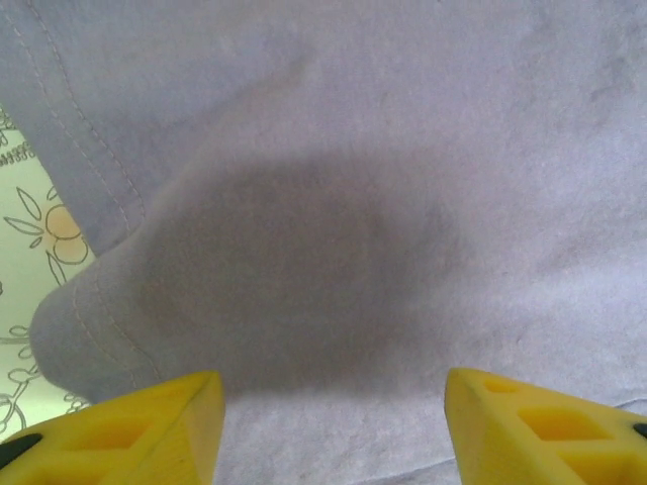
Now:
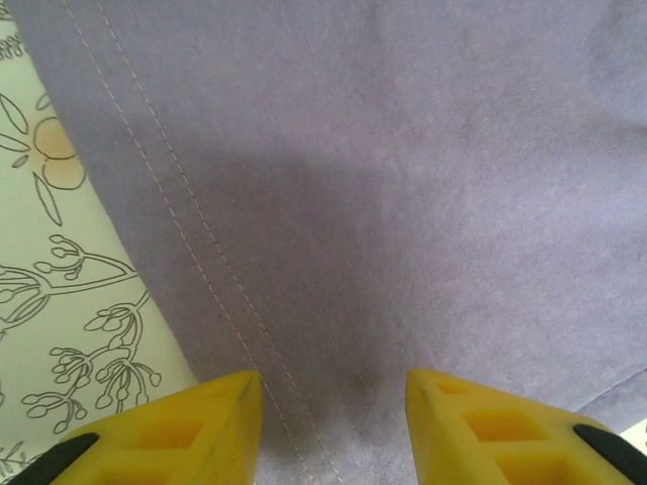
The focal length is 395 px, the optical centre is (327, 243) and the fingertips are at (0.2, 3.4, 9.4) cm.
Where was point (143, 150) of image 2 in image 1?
[125, 214]
